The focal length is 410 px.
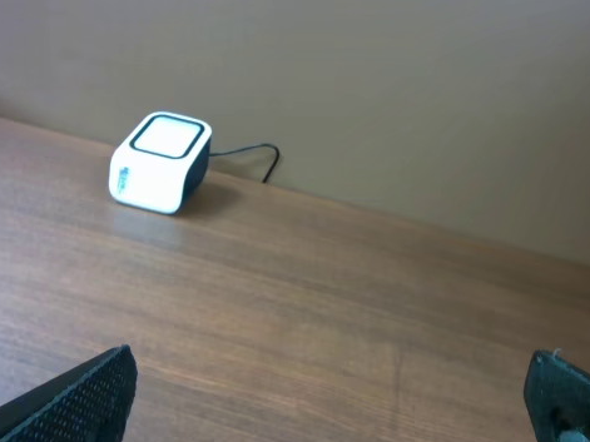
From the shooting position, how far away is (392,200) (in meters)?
0.610

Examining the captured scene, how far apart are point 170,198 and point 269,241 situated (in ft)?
0.412

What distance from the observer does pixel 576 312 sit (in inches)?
18.30

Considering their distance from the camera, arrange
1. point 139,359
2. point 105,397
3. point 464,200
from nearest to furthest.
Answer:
point 105,397, point 139,359, point 464,200

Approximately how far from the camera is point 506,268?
53.0 cm

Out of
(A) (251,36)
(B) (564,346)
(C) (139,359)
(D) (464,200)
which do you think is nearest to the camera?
(C) (139,359)

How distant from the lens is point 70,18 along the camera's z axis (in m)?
0.591

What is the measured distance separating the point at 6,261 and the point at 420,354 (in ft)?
1.237

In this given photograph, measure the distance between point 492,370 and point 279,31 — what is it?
1.558 feet

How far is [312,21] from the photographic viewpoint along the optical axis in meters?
0.529

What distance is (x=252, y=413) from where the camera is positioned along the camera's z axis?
0.282 meters

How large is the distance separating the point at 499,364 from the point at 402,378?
0.105 meters

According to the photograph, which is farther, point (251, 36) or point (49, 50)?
point (49, 50)

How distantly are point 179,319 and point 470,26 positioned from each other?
1.571 ft

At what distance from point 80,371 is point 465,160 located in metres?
0.572

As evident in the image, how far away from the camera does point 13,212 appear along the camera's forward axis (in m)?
0.449

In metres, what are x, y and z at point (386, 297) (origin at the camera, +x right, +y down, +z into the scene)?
(0.098, 0.081, 0.426)

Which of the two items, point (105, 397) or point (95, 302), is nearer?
point (105, 397)

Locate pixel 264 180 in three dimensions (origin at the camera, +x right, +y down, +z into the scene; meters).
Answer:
(-0.045, -0.062, 0.638)

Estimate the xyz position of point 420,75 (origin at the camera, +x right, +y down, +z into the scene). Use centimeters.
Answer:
(16.8, -19.4, 52.9)

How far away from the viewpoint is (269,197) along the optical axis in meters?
0.593

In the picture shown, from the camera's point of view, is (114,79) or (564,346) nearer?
(564,346)

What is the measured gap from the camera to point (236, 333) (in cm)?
34.6
